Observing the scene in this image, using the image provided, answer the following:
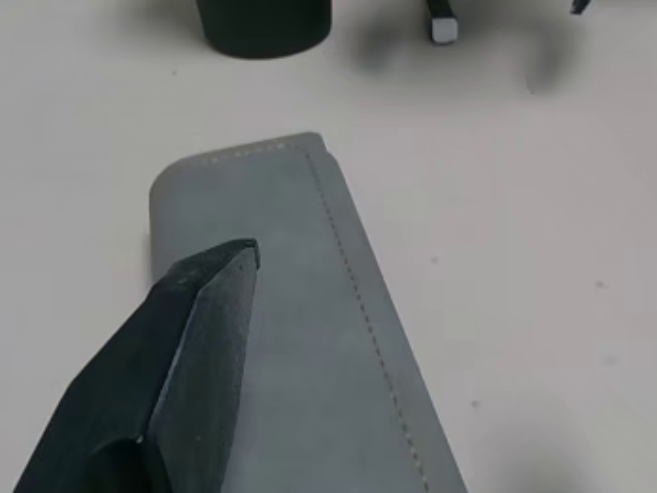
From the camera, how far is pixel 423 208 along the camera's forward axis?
0.806 feet

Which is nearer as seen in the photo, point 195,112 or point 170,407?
point 170,407

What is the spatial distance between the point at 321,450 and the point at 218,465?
0.165ft

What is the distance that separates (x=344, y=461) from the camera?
14.6cm

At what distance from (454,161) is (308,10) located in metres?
0.11

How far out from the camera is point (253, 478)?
144 millimetres

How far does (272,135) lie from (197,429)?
0.673 feet

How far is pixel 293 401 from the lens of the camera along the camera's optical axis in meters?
0.16

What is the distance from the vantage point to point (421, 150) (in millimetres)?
272

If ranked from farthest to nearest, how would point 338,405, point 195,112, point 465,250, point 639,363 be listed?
point 195,112, point 465,250, point 639,363, point 338,405

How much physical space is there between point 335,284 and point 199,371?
8.8 centimetres

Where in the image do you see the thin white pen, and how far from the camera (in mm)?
(429,0), 353 mm

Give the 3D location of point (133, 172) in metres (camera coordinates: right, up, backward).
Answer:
(-0.069, 0.027, -0.276)

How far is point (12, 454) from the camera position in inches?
7.40

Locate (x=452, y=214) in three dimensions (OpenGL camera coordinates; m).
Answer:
(0.041, 0.011, -0.242)

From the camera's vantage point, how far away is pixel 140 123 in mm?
301

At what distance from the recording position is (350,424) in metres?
0.15

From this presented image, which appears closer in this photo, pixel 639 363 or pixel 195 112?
pixel 639 363
